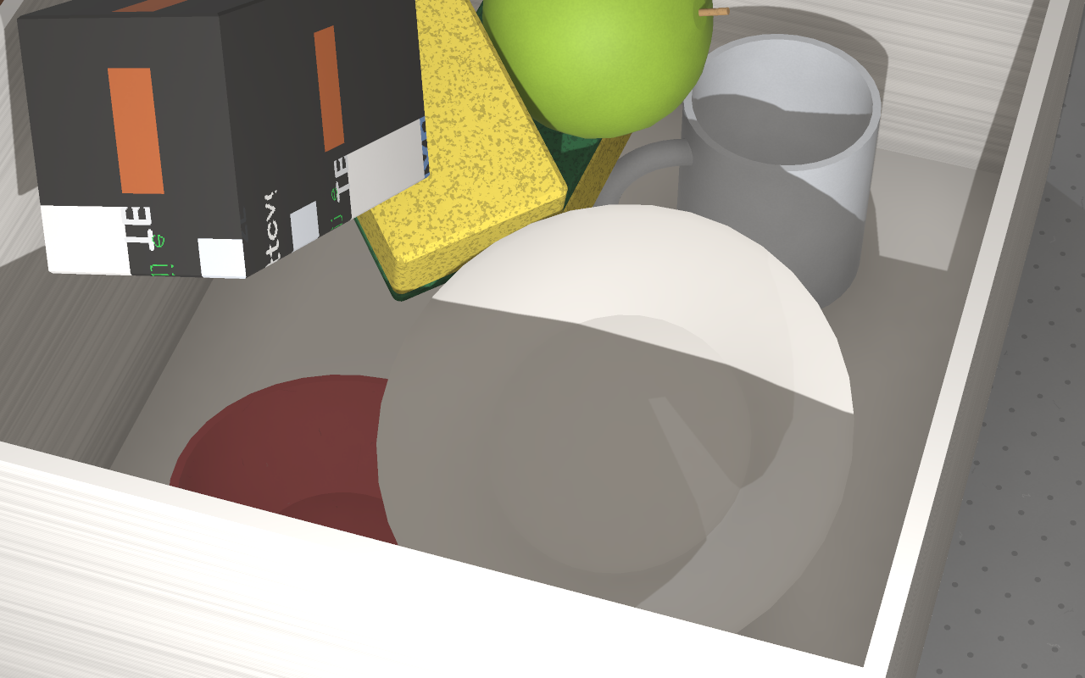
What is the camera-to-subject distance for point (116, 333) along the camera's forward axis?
87.7 centimetres

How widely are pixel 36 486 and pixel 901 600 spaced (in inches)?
8.56

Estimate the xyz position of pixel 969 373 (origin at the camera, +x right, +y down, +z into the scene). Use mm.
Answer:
(112, 9, 656)

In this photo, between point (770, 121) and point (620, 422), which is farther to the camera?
point (770, 121)

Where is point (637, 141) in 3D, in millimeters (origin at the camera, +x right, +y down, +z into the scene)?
(38, -80, 1010)

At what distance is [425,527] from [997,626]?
0.21 metres

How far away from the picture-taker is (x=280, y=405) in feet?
2.80

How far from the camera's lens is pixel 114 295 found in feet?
2.84

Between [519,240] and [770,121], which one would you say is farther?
[770,121]

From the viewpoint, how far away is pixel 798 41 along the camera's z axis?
0.93 m

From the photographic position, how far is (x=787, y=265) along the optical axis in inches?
36.42

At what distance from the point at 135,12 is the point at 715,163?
0.28 metres

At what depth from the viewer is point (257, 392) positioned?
2.782 ft

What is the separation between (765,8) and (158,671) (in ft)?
1.34

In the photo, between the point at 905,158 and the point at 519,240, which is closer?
the point at 519,240

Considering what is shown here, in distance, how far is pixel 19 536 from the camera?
654 millimetres

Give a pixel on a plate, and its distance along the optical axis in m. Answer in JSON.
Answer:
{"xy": [622, 416], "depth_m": 0.802}

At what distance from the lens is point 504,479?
80.4 cm
